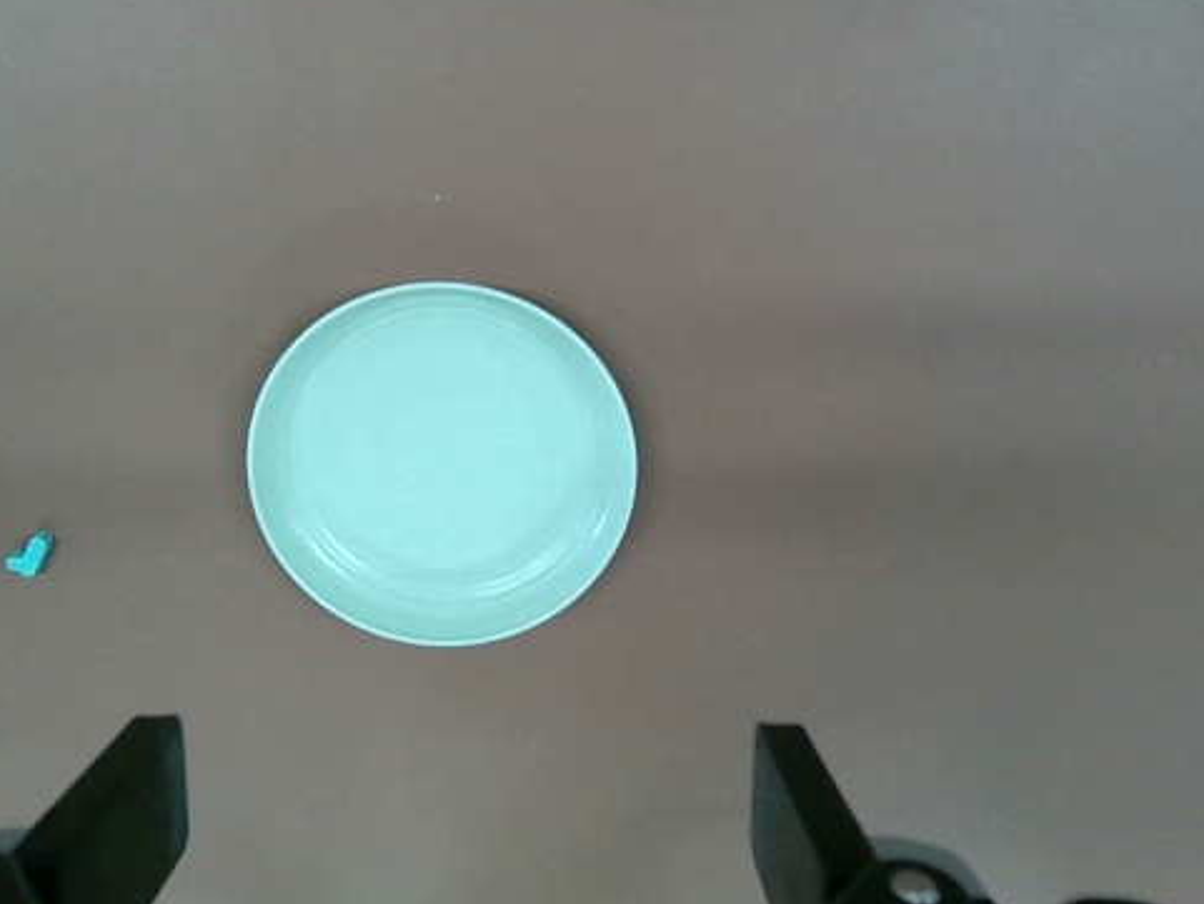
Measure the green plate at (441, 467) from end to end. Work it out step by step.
True size ≈ 19.9 cm
Endpoints: (246, 465), (637, 465)
Size in pixels = 637 − 246 = 391 px
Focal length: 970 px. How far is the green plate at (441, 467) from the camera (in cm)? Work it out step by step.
Depth = focal length × true size / size in pixels = 970 × 19.9 / 391 = 49.4 cm
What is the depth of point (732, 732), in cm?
56.7
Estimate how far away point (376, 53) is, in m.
0.459
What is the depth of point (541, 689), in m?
0.558
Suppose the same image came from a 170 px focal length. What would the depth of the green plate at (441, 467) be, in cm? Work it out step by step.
Depth = focal length × true size / size in pixels = 170 × 19.9 / 391 = 8.7 cm
